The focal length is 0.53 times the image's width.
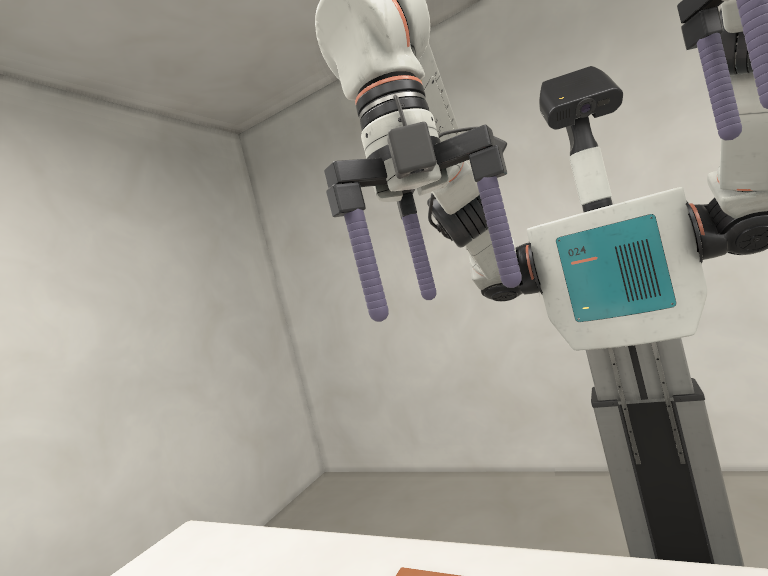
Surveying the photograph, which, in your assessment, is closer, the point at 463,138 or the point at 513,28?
the point at 463,138

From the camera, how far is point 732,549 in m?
1.02

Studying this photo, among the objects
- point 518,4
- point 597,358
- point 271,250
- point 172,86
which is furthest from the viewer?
point 271,250

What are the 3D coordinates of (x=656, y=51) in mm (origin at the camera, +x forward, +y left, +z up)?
(1994, -1293, 1122)

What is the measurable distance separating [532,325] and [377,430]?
4.394ft

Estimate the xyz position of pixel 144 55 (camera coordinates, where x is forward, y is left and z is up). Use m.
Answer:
(2.081, 1.186, 1.151)

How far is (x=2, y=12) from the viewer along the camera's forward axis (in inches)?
64.28

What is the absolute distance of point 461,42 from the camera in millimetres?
2396

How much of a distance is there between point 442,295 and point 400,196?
89.93 inches

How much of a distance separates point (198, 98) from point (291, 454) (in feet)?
8.04

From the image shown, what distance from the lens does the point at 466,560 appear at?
613 millimetres

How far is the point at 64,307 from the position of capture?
1.98 metres

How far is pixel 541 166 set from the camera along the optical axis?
2.29 meters

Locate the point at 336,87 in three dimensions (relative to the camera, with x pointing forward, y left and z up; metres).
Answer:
(2.799, 0.316, 1.335)

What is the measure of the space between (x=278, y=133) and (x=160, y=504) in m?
2.45

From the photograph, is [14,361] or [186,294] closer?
[14,361]

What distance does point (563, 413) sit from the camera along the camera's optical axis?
7.877 feet

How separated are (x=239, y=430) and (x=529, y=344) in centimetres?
187.4

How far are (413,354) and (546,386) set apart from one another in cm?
83.7

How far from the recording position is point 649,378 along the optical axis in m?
1.05

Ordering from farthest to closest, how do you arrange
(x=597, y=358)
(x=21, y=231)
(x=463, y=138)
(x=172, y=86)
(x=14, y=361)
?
1. (x=172, y=86)
2. (x=21, y=231)
3. (x=14, y=361)
4. (x=597, y=358)
5. (x=463, y=138)

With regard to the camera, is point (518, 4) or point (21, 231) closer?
point (21, 231)

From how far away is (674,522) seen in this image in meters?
1.07
